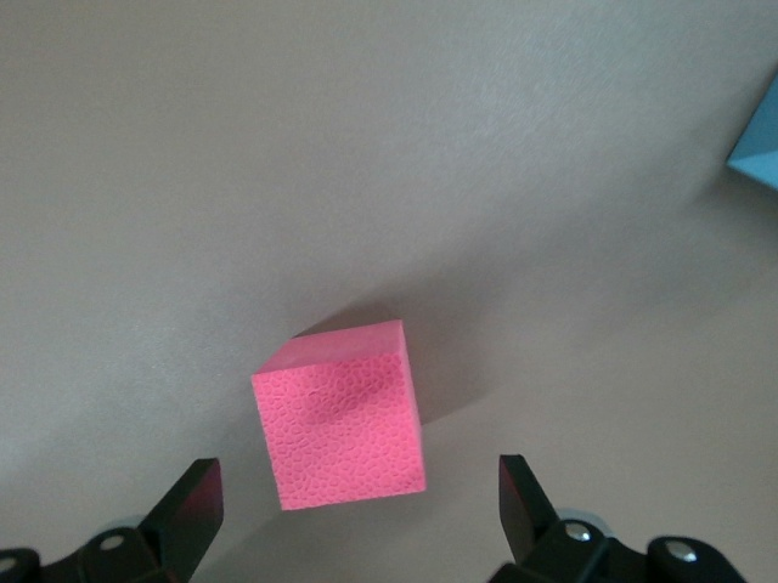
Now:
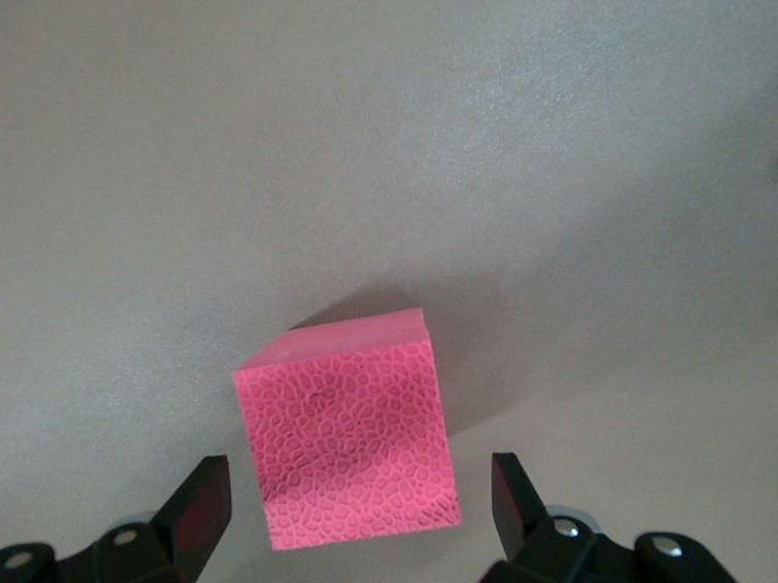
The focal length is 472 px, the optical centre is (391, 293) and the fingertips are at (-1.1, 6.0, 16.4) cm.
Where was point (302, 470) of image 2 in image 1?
[303, 450]
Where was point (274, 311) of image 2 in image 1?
[280, 322]
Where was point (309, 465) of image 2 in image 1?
[308, 446]
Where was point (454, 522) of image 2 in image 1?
[420, 489]
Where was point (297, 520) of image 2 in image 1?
[300, 487]
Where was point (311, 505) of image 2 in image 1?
[311, 476]
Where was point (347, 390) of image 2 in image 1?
[337, 389]
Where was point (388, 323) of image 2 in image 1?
[372, 334]
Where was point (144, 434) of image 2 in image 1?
[175, 422]
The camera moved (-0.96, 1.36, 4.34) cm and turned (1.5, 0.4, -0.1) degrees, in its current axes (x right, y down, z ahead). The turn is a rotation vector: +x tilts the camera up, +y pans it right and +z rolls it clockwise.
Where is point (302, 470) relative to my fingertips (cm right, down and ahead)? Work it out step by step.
Same point in image 1: (303, 450)
Lens distortion: small
Without the rotation = (303, 450) rotated by (-1.5, -0.4, 0.1) degrees = (298, 464)
Disparity in y = 464 - 470 = -6 px, too small to triangulate
Depth by eye ≈ 14.6 cm
Right of the camera = (x - centre x) * depth / focal length = (302 - 391) * 14.6 / 472 = -2.8 cm
Down from the camera = (y - centre y) * depth / focal length = (470 - 293) * 14.6 / 472 = 5.5 cm
Offset = (right, down, depth) - fingertips = (-2.8, 5.5, 14.6) - (-1.1, 6.0, 16.4) = (-1.7, -0.5, -1.8) cm
Between the fingers? yes
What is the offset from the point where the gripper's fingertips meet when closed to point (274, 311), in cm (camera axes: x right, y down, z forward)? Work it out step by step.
Same point in image 1: (280, 322)
Lens distortion: small
Without the rotation = (280, 322) rotated by (-1.5, -0.4, 0.1) degrees = (276, 334)
Disparity in y = 334 - 311 = 23 px
Pixels from centre = 334 - 293 = 41 px
Depth = (focal length * move down - pixels from centre * move ahead) / disparity = (472 * 1.36 - 41 * 4.34) / 23 = (641.92 - 177.94) / 23 = 463.98 / 23 = 20.2 cm
Right of the camera = (x - centre x) * depth / focal length = (274 - 391) * 20.2 / 472 = -5.0 cm
Down from the camera = (y - centre y) * depth / focal length = (311 - 293) * 20.2 / 472 = 0.8 cm
Offset = (right, down, depth) - fingertips = (-5.0, 0.8, 20.2) - (-1.1, 6.0, 16.4) = (-3.9, -5.2, 3.8) cm
Between the fingers? no
